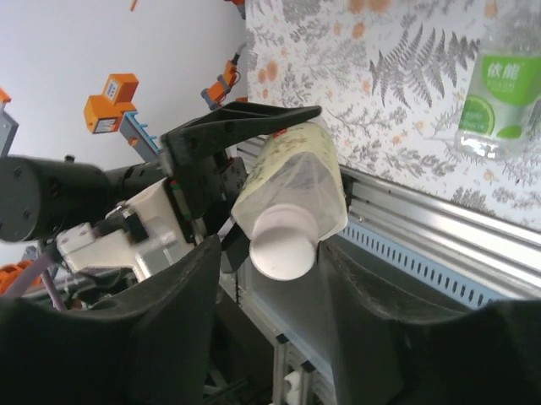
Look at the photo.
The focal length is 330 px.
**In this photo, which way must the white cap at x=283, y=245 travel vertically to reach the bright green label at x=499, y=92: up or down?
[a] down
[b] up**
[b]

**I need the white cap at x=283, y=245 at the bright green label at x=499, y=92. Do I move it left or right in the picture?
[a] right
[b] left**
[a]

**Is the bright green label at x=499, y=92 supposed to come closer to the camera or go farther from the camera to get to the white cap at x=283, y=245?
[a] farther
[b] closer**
[b]

